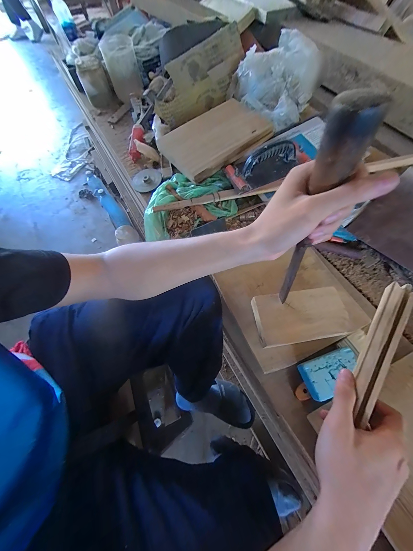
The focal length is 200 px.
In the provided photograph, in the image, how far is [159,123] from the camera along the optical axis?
2.144 ft

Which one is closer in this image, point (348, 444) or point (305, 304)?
point (348, 444)

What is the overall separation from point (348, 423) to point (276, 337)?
6.42 inches

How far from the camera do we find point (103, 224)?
148.7 cm

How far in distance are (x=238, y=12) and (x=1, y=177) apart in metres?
2.270

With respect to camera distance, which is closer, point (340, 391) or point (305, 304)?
point (340, 391)

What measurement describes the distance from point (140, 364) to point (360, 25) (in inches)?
62.87

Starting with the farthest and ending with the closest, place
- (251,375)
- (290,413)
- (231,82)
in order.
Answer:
(231,82) > (251,375) > (290,413)

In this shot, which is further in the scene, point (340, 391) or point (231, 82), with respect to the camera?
point (231, 82)

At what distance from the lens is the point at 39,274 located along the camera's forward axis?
9.12 inches

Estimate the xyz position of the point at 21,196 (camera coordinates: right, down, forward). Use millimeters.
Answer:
(-1579, -669, 1689)

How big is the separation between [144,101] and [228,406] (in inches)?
43.16

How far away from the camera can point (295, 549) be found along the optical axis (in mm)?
178

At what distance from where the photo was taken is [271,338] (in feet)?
1.176

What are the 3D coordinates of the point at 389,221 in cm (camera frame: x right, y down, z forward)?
(42.1, -12.5, 45.5)

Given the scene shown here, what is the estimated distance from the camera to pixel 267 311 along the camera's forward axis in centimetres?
38.0

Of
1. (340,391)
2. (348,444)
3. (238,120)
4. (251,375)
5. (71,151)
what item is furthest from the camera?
(71,151)

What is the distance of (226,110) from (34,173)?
2081mm

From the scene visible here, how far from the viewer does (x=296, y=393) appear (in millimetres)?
354

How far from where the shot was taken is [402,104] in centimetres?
68.7

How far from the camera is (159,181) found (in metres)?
0.616

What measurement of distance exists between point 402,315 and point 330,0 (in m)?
1.591

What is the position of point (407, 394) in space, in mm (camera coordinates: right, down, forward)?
(344, 204, 339)
